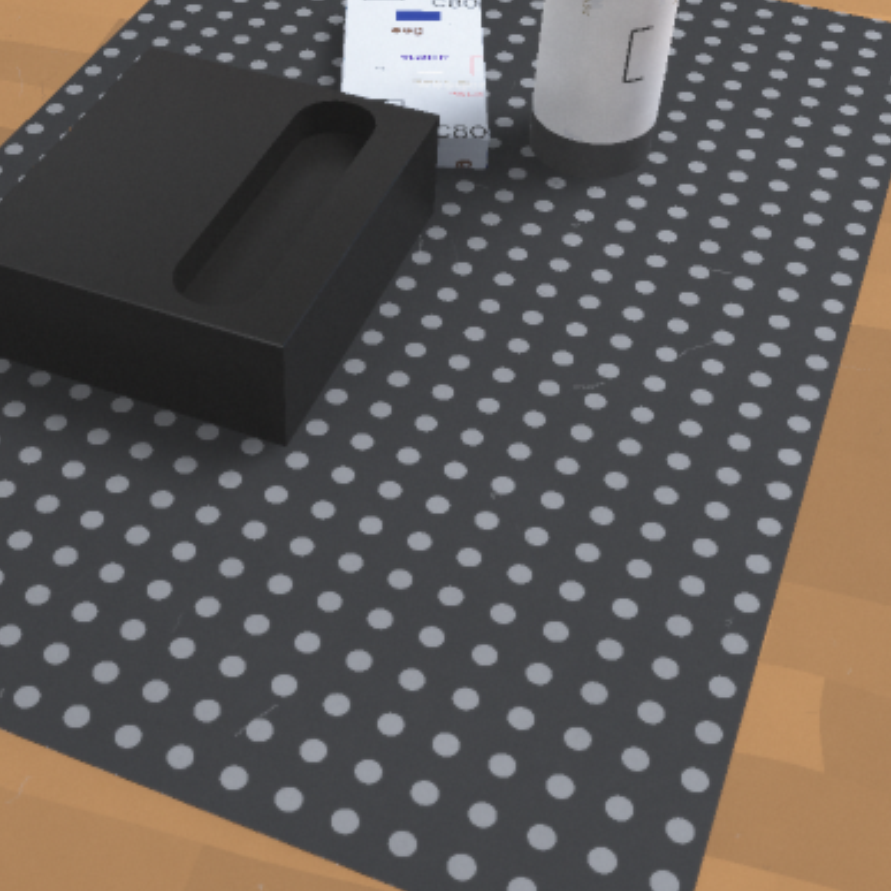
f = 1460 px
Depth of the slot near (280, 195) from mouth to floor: 1.2 centimeters
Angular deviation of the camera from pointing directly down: 44°
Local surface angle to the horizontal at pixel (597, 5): 90°
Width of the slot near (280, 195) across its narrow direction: 2.8 centimeters
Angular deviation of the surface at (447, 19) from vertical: 90°
